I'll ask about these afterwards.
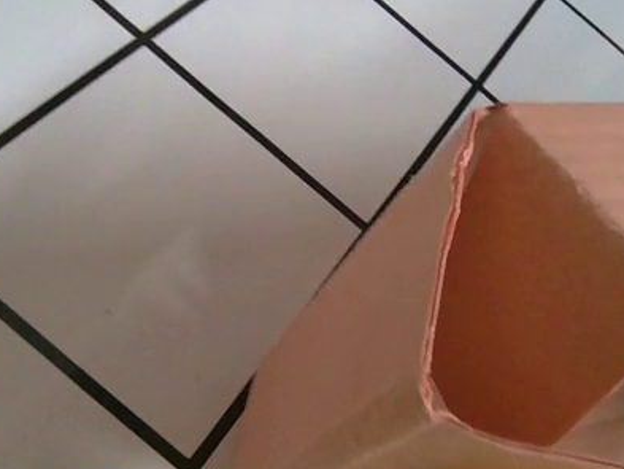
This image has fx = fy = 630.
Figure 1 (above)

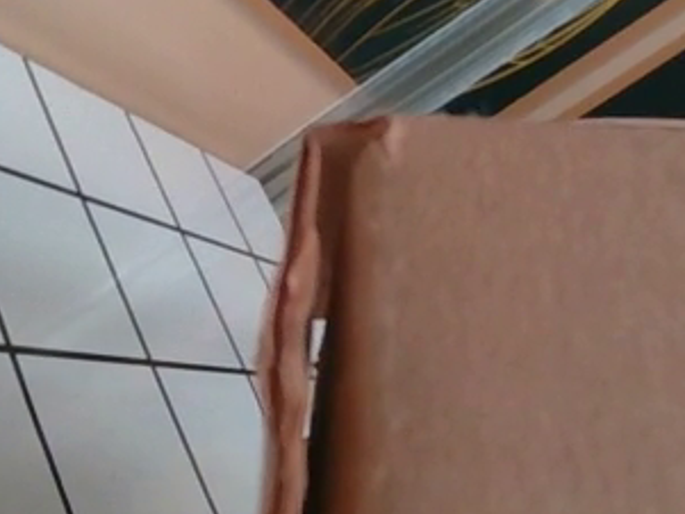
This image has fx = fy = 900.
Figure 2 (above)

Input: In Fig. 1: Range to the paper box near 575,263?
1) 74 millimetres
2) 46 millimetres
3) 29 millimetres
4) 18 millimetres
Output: 1) 74 millimetres
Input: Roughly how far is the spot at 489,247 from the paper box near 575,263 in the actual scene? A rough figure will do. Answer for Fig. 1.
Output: 13 millimetres
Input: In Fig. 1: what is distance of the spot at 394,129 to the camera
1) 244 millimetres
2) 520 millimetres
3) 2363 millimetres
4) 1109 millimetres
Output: 1) 244 millimetres
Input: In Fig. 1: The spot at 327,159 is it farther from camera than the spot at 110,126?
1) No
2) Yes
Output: 2) Yes
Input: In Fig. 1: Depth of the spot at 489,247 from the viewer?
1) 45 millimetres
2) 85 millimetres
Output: 2) 85 millimetres
